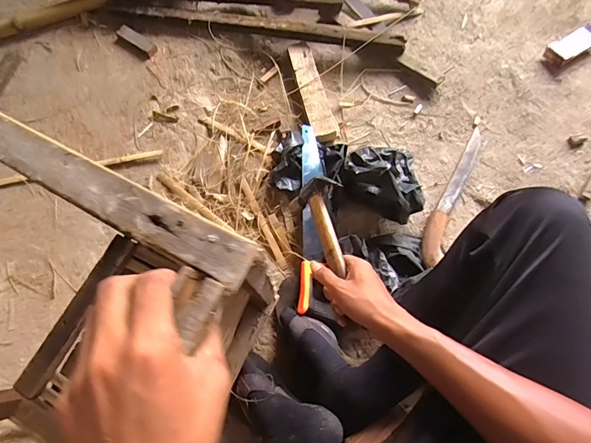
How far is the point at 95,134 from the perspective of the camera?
83.6 cm

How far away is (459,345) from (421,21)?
871 mm

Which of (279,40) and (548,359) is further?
(279,40)

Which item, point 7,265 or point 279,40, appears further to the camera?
point 279,40

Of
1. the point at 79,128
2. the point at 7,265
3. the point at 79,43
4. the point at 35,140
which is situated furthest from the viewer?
the point at 79,43

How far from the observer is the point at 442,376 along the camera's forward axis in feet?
1.377

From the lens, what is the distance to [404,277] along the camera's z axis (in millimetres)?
777

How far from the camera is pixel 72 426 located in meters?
0.179

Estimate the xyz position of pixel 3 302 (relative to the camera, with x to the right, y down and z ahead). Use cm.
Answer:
(-60.0, 16.6, 72.0)

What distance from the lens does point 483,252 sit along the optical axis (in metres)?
0.493

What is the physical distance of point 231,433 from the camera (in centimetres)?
71.5

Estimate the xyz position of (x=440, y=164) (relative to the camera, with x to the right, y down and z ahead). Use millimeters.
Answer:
(321, -127, 871)

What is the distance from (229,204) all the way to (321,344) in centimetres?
34.3

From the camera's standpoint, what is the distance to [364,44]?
0.903 metres

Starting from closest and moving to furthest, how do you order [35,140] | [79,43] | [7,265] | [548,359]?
[35,140] < [548,359] < [7,265] < [79,43]

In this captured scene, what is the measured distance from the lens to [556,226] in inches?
18.52

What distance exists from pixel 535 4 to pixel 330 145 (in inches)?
26.02

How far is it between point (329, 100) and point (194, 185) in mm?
373

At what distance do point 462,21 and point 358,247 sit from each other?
2.267ft

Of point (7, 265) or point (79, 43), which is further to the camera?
point (79, 43)

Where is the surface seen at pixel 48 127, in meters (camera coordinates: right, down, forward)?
(-0.585, -0.223, 0.840)

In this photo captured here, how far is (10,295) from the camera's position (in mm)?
727

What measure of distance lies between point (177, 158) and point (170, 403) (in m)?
0.722
